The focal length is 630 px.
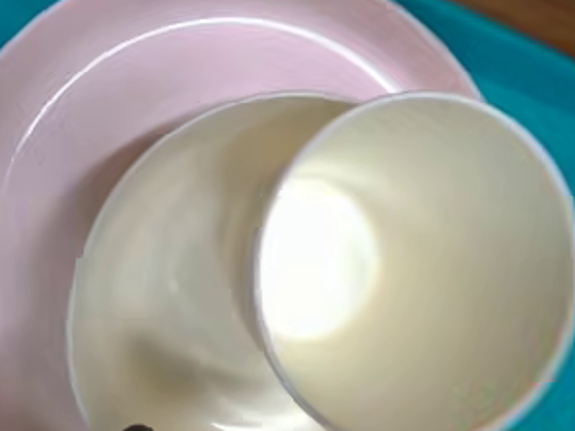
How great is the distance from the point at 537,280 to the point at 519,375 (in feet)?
0.072

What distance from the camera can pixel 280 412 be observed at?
20.1cm

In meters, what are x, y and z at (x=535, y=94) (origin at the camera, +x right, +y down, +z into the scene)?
(0.097, -0.047, 0.243)

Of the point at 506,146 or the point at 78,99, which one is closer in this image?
the point at 506,146

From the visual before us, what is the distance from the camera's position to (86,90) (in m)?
0.187

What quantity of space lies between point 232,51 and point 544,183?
0.357 ft

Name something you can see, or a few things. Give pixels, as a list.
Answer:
- white cup (412, 265)
- white bowl (160, 323)

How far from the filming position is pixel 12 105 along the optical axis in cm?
17.6

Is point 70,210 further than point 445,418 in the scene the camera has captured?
Yes

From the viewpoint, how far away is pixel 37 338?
0.606 feet

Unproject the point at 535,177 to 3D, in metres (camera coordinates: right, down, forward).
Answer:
(0.054, -0.008, 0.136)

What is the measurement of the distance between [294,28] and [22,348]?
12.7 cm

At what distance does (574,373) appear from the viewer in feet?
0.814

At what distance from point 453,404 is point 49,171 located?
12.7 centimetres

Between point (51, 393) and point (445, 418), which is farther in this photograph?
point (51, 393)

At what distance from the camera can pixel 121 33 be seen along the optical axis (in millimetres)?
187

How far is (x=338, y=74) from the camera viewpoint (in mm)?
213

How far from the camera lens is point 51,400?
0.606 feet
